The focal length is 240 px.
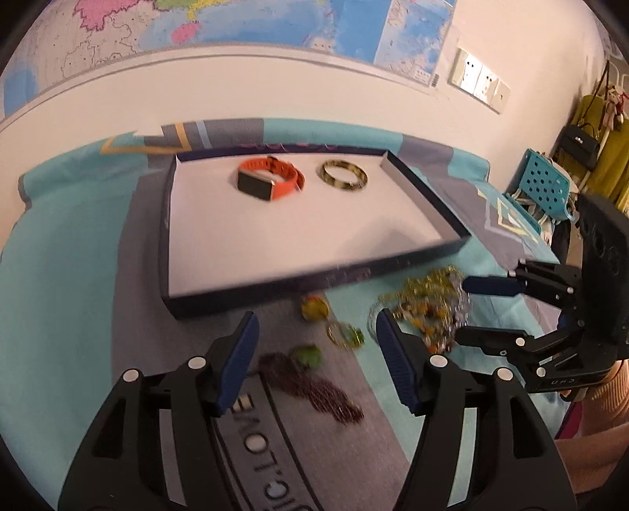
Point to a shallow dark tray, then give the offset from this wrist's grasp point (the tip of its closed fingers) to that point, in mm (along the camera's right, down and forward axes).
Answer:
(427,193), offset (144, -113, 155)

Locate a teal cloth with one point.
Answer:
[79,275]

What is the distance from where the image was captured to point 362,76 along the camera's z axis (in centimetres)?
29.8

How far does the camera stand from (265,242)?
0.201 m

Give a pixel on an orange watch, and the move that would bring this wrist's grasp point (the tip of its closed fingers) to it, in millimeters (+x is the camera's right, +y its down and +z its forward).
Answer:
[271,179], offset (-42, -105, 90)

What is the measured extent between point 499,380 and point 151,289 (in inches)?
8.20

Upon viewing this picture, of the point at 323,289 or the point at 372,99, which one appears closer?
the point at 323,289

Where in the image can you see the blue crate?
(545,183)

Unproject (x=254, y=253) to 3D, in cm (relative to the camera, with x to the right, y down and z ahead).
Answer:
(-5.0, 0.1, 19.1)

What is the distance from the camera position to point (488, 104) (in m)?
0.391

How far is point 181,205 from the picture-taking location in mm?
208

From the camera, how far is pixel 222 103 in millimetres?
264

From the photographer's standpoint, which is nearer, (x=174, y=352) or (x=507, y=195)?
(x=174, y=352)

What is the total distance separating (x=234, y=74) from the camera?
0.786 feet

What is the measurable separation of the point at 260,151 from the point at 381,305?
0.706ft

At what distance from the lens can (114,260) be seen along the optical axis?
0.153m

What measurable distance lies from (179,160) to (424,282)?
286 mm

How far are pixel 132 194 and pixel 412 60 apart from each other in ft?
1.510

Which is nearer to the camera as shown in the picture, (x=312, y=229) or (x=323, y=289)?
(x=323, y=289)

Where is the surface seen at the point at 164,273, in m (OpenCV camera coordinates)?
(-0.097, 0.013, 0.132)

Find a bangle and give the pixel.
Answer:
[344,175]

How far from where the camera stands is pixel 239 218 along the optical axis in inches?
8.39
